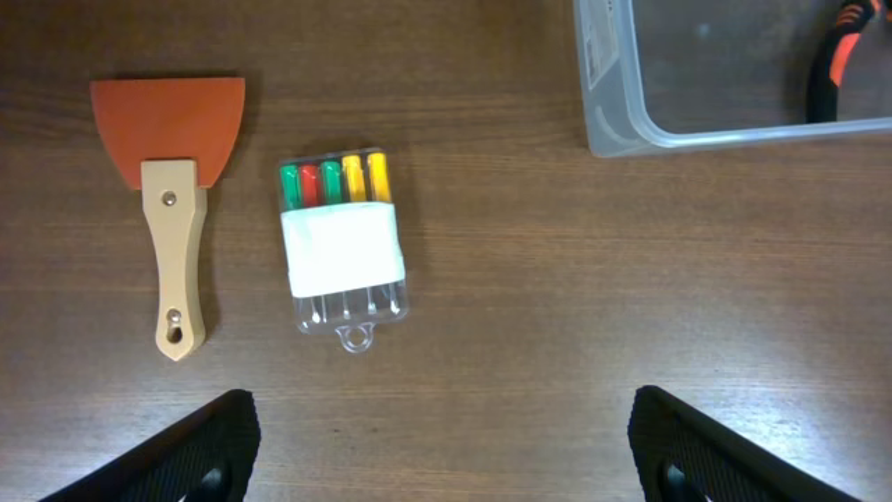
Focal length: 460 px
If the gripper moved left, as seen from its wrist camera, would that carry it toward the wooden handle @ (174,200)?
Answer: yes
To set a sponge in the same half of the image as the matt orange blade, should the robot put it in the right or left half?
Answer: left
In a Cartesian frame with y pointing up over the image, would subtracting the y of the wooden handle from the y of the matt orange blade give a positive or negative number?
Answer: positive
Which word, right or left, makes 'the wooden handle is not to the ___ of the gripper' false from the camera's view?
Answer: left
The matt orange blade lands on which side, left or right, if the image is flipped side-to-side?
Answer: right
